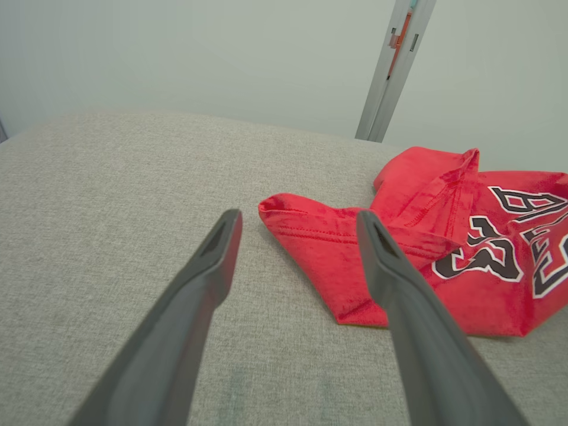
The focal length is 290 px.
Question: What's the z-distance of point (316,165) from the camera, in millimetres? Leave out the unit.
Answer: 331

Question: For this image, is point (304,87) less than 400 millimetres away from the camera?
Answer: No

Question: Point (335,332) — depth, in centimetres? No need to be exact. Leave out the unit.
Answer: 18

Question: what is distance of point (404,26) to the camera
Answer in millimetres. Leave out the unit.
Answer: 582

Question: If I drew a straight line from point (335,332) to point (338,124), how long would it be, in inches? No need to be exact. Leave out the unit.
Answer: 25

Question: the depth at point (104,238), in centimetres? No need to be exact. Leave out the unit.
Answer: 21

